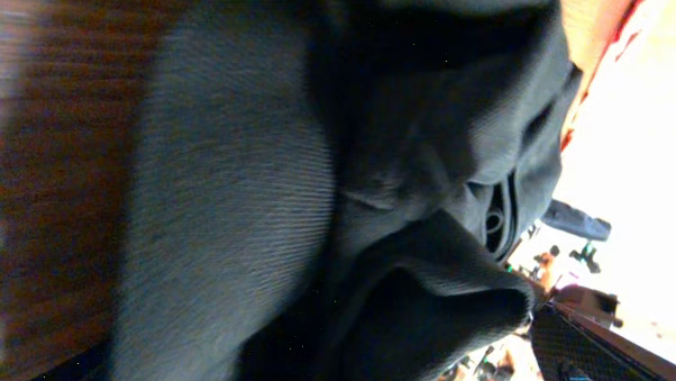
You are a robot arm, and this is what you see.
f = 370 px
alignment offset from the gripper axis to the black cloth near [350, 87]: left 0.2 centimetres / up 5.4 centimetres
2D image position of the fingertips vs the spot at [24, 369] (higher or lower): higher
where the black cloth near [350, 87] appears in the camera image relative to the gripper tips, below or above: above
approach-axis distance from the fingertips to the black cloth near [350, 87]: 3.2 centimetres
